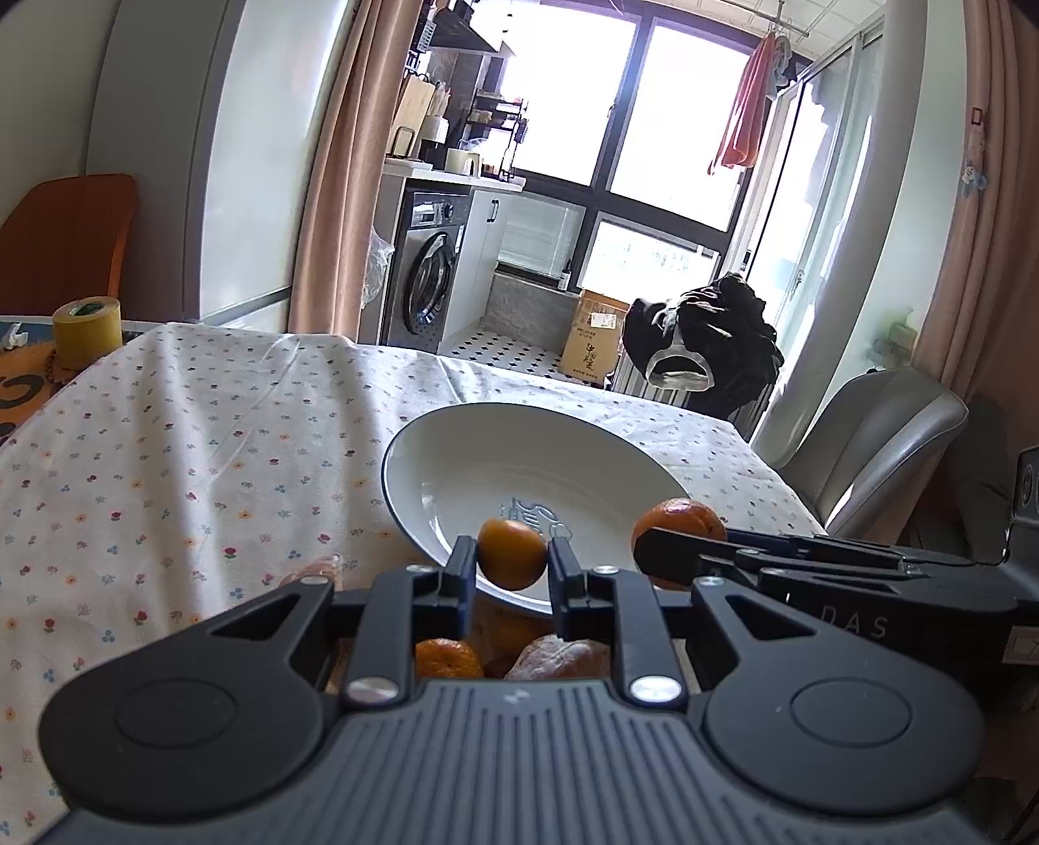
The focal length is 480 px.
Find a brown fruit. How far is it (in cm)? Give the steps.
Pixel: (510, 550)
Edge pixels: (512, 520), (512, 590)
Apparent span = 590 - 520 = 70 px
Real span: about 2.1 cm
Depth = focal length * real span / apparent span = 480 * 2.1 / 70 = 14.4 cm
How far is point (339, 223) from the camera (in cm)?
105.3
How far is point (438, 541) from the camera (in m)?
0.26
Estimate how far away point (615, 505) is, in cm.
33.6
